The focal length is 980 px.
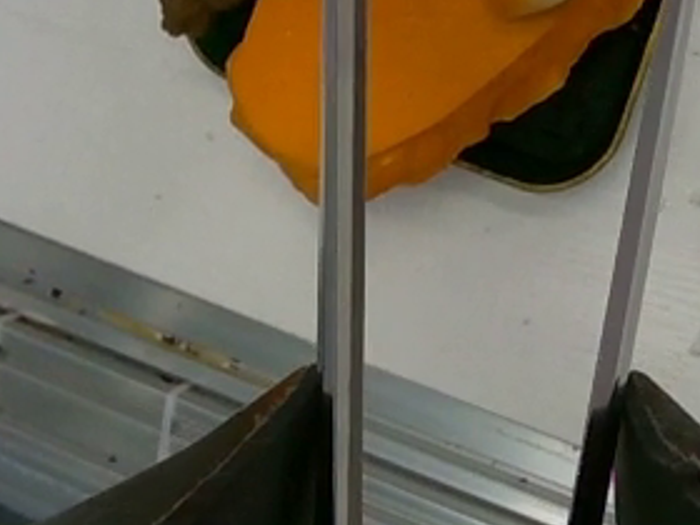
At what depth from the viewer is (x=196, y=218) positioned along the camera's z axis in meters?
0.436

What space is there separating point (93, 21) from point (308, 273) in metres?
0.144

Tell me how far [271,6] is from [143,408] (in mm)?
216

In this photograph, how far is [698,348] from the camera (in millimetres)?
349

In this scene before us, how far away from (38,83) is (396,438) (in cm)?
22.3

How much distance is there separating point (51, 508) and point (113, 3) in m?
0.241

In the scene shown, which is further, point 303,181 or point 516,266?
point 516,266

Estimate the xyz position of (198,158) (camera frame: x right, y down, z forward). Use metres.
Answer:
(-0.062, -0.044, 0.431)

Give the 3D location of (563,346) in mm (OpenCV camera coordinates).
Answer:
(83, 33, 372)

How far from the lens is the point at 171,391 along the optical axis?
1.512 feet

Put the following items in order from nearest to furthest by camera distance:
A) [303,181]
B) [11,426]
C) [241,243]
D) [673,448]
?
[673,448]
[303,181]
[241,243]
[11,426]

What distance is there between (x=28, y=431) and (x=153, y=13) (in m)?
0.210

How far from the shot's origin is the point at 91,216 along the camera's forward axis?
460 mm

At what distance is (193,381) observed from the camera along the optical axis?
45.5 centimetres

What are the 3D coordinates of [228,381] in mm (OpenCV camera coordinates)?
(-52, 53, 446)

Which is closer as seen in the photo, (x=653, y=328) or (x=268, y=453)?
(x=268, y=453)

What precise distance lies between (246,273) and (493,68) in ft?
0.545

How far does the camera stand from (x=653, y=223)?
13.64 inches

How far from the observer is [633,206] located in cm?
34.6

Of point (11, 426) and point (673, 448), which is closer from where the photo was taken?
point (673, 448)

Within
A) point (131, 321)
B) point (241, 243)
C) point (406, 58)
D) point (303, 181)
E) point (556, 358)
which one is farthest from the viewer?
point (131, 321)

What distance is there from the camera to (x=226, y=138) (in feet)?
1.388

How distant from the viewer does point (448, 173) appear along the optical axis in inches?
15.08
